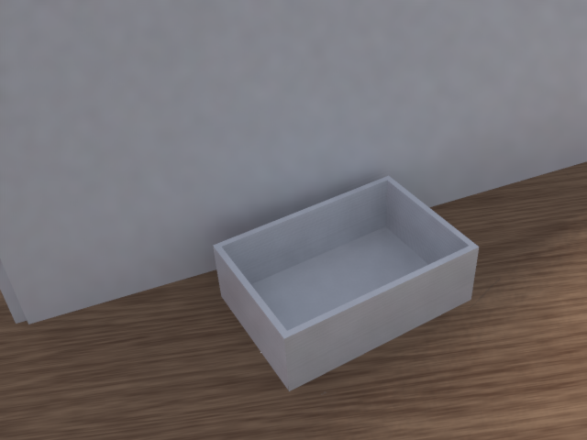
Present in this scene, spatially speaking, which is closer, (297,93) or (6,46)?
(6,46)

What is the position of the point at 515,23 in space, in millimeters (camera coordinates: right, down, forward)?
(123, -109, 375)

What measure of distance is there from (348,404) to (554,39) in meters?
0.24

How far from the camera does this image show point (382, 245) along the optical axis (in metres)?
0.40

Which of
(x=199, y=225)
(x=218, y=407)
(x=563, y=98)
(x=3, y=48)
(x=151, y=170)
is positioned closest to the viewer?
(x=3, y=48)

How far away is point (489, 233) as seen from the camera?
41.1 cm

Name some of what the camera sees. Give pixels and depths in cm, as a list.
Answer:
- tray [342, 269]: 38.8 cm

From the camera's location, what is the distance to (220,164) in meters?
0.36

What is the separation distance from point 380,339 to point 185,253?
120mm

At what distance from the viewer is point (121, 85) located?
314 mm

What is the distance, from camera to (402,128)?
389 mm

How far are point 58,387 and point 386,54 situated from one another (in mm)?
239

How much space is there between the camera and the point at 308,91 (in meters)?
0.35

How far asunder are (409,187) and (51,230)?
0.687 feet

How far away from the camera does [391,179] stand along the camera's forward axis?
396 mm

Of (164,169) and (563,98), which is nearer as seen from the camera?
(164,169)

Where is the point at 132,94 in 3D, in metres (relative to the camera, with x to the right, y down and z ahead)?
(-0.076, -0.059, 0.318)

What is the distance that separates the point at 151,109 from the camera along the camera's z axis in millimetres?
326
